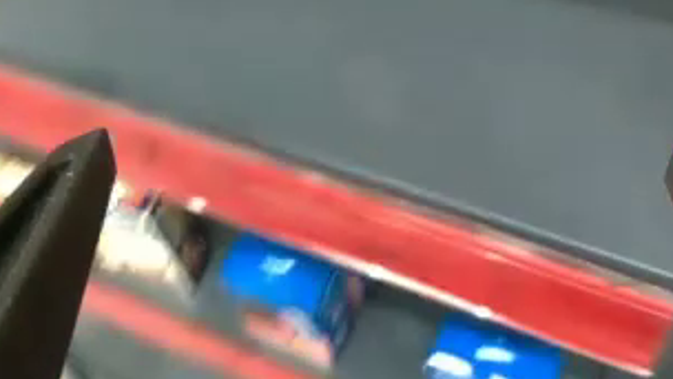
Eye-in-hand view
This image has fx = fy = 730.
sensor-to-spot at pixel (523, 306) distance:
31.4 cm
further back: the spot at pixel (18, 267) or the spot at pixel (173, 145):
the spot at pixel (173, 145)
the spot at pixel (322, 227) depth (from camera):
34.0 cm
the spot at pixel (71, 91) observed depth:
37.8 cm
